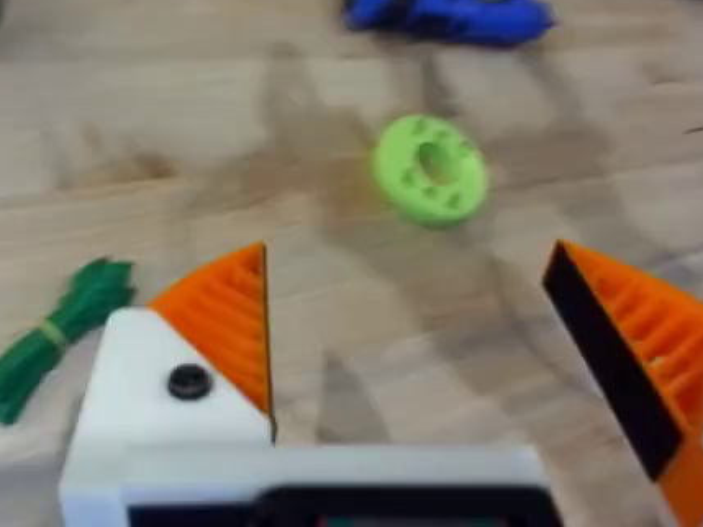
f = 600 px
### The lime-green disc width? Report lengths in cm. Tell me briefly.
8.8 cm or so.

### what depth is the lime-green disc at
Report lengths in cm. Tell me briefly.
About 45.8 cm.

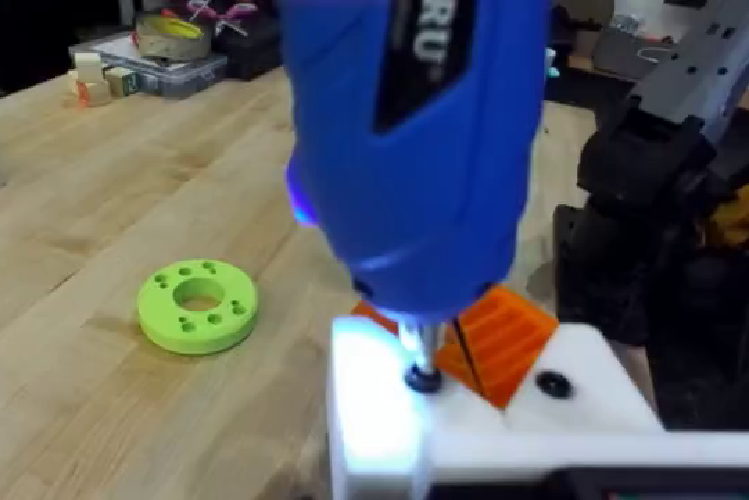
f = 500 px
### what depth is the lime-green disc at
Report lengths in cm. Tell me briefly.
About 39.4 cm.

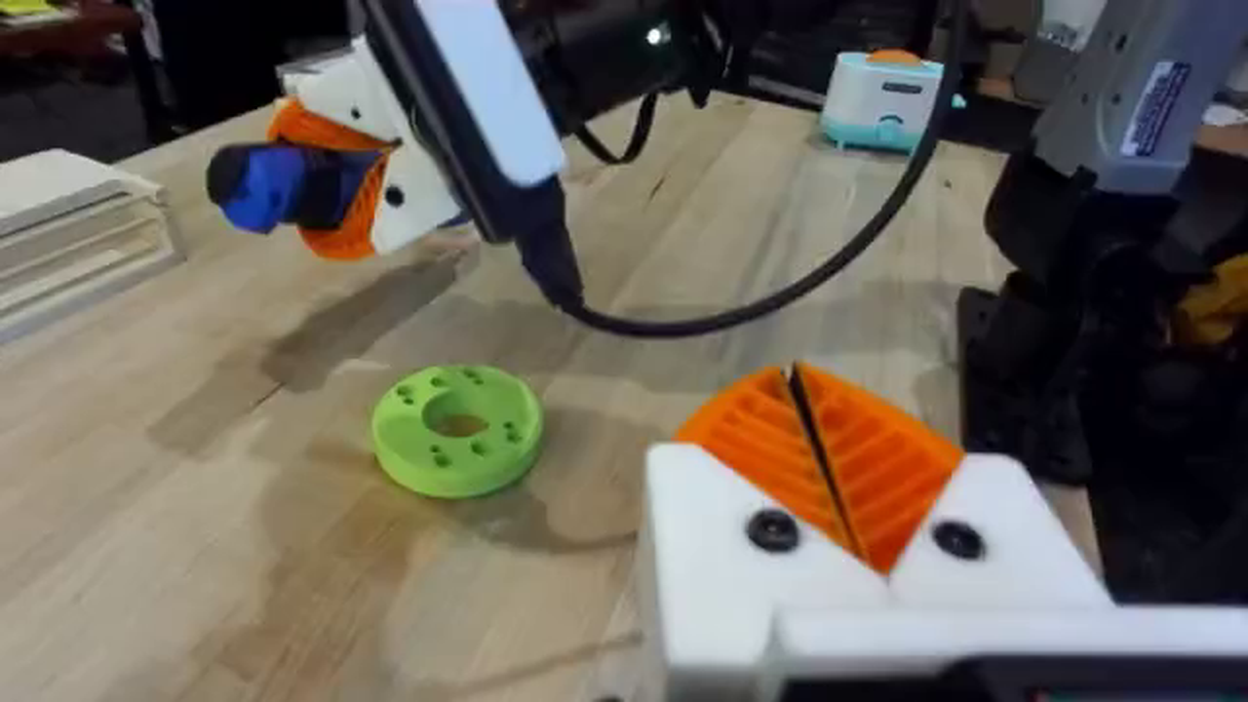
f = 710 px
### what depth is the lime-green disc at
Report lengths in cm. Tell me briefly.
About 39.4 cm.

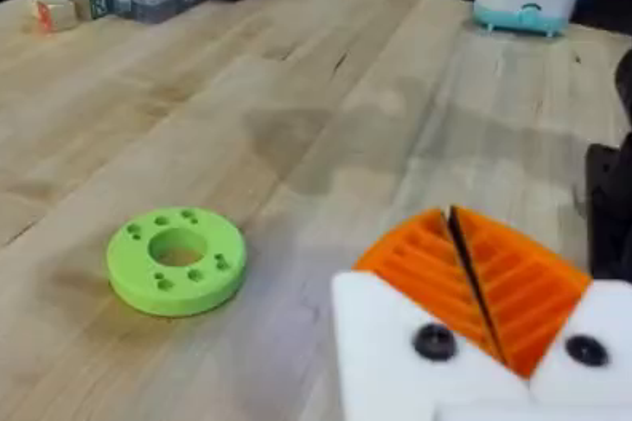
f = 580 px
### what depth is the lime-green disc at
Report lengths in cm. Tell me briefly.
About 39.4 cm.

